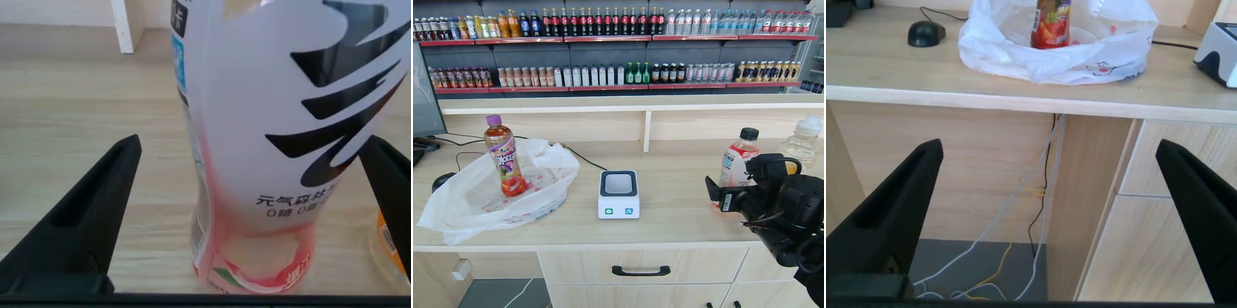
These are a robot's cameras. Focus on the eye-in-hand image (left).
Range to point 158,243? 19.8 centimetres
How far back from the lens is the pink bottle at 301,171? 7.5 centimetres
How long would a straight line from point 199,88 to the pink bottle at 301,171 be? 3.5 centimetres
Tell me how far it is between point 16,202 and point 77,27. 35.7 centimetres
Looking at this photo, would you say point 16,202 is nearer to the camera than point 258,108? no
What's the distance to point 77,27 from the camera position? 48.0 centimetres
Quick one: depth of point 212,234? 11.0 centimetres
